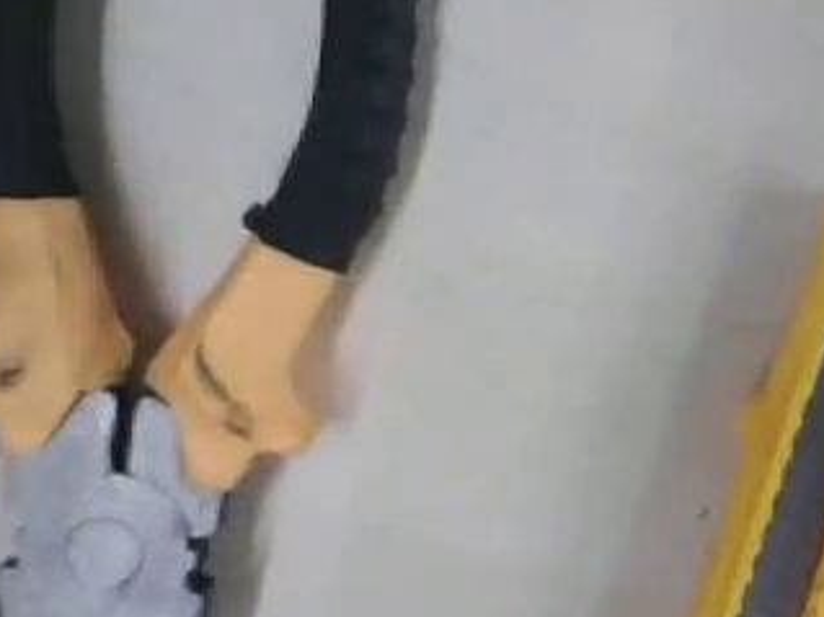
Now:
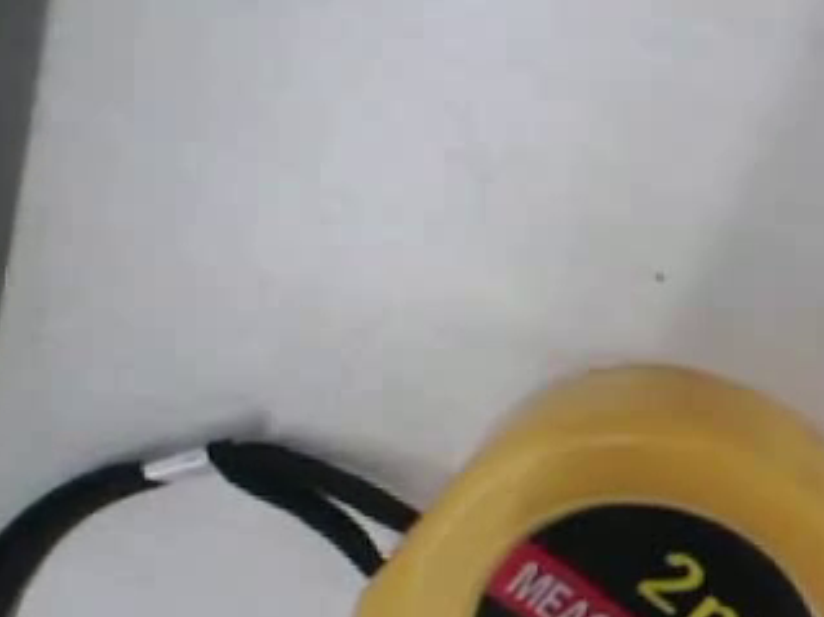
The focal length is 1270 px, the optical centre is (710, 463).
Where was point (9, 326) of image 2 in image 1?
out of view
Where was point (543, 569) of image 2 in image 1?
out of view
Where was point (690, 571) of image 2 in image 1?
out of view
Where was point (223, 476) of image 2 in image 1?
out of view
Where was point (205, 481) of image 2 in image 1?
out of view
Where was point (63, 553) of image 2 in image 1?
out of view
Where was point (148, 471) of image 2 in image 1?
out of view
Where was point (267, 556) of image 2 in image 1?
out of view
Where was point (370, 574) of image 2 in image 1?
out of view
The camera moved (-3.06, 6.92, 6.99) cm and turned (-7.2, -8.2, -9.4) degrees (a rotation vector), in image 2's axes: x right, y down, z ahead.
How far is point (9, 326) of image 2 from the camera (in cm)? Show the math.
Match in image 1: out of view, so can't triangulate
Depth by eye ≈ 15.8 cm
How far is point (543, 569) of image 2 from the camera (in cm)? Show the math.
Match in image 1: out of view, so can't triangulate
Depth by eye ≈ 14.1 cm
